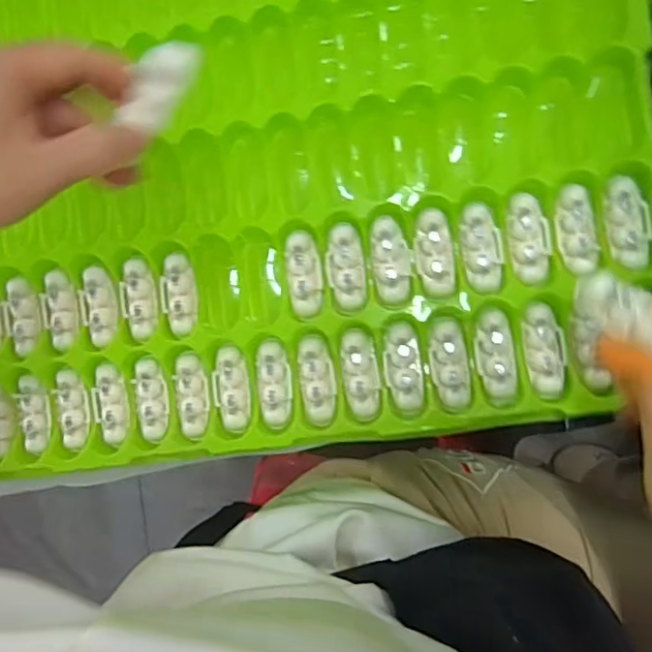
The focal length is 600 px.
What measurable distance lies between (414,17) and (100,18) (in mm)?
238

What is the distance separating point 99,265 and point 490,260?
0.28 metres

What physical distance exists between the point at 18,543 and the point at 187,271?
39.64 inches

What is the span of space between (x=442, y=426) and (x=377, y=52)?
27.3 centimetres

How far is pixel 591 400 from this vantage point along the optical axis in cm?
39.3

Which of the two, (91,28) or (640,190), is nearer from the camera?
(640,190)

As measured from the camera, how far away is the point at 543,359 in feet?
1.34

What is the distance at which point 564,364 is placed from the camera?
411 millimetres

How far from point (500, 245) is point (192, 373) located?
0.773 feet

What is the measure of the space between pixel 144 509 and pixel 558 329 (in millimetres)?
954

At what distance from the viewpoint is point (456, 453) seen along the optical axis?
1.625ft

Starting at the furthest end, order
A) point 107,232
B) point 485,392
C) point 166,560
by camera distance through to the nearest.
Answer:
point 107,232
point 485,392
point 166,560

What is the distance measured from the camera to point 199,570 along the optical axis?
0.31 meters

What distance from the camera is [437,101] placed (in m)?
0.43

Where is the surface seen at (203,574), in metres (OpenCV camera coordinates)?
(-0.066, 0.133, 0.308)

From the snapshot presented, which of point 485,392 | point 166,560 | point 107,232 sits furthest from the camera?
point 107,232

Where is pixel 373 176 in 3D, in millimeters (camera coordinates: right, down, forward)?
(33, -106, 450)

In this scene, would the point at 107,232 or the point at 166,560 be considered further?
the point at 107,232

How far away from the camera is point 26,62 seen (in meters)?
0.26

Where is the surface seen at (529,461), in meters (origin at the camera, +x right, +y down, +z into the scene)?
(0.284, 0.195, 0.848)

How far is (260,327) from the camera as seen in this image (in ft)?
1.40

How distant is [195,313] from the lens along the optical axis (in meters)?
0.44
